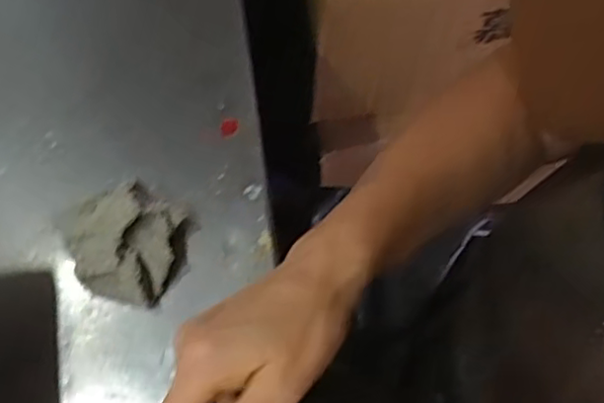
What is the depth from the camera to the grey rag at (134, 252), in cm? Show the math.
Edges: (61, 231), (189, 231)
Real size across the view ≈ 9.0 cm
Size in pixels = 189 - 61 = 128 px
Focal length ≈ 660 px
Depth = focal length · real size / size in pixels = 660 · 9.0 / 128 = 46.4 cm
